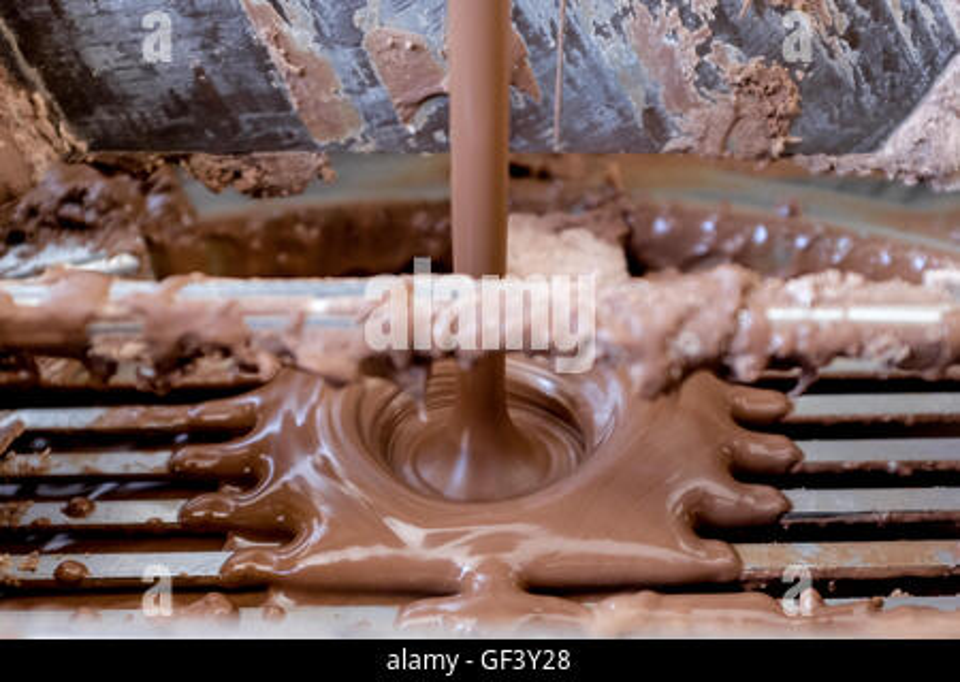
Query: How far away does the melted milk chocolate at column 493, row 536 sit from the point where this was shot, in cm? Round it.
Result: 49 centimetres
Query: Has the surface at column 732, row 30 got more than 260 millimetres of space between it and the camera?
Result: yes
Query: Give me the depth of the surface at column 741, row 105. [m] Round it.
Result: 0.63 metres
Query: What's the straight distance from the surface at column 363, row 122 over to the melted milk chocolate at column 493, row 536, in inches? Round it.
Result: 9 inches
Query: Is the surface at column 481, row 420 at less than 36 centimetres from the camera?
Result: no
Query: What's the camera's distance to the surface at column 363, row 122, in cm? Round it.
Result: 64 centimetres
